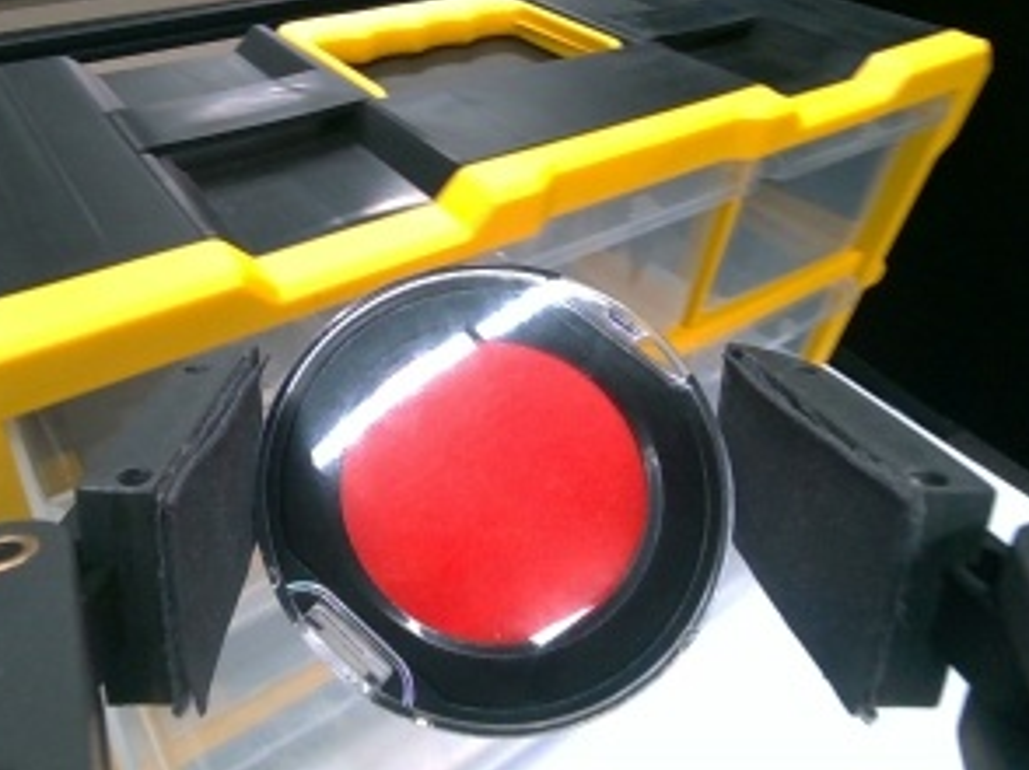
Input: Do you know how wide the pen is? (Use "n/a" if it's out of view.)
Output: n/a
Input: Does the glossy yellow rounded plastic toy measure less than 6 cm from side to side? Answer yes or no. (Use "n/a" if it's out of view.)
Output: n/a
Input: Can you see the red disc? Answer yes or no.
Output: yes
